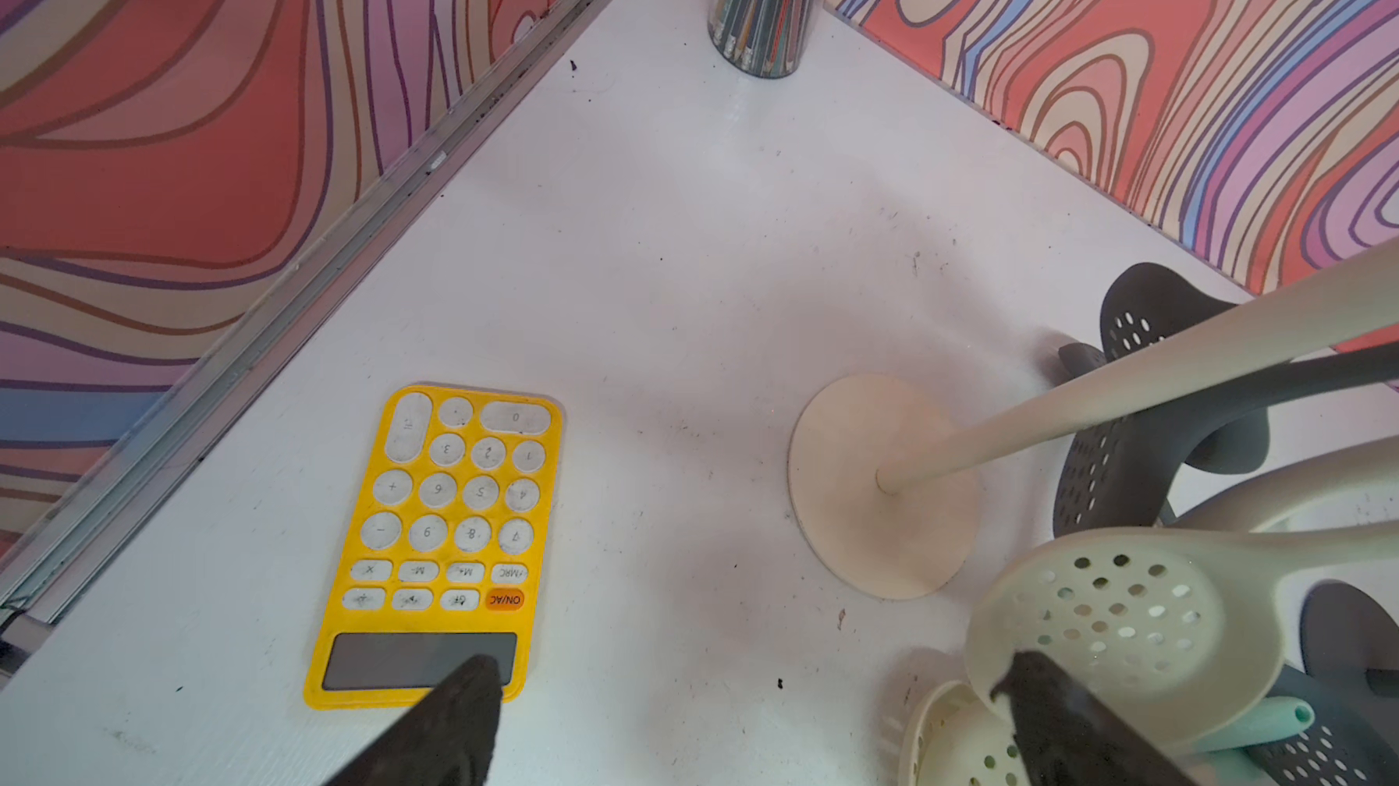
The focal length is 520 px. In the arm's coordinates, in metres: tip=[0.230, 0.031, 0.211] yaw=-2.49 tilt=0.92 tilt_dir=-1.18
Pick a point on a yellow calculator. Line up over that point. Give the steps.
Yellow calculator: at (442, 537)
Spot straight below the gripper: (628, 648)
Gap right in the picture ≈ -0.093 m
Gap up in the picture ≈ 0.047 m
Picture right, in the arm's axes = (cos(yaw), sin(yaw)) = (cos(-2.49), sin(-2.49)) = (-0.795, -0.606)
Picture up, in the arm's axes = (-sin(yaw), cos(yaw)) = (0.606, -0.795)
Move = gap right * picture right + gap up * picture up = -0.093 * (-0.795, -0.606) + 0.047 * (0.606, -0.795) = (0.102, 0.019) m
Goal = tip + move = (0.230, 0.031) + (0.102, 0.019) = (0.332, 0.050) m
Length of the move = sqrt(0.102^2 + 0.019^2) = 0.104 m
Already lined up (within 0.02 m)? 0.104 >= 0.02, so no
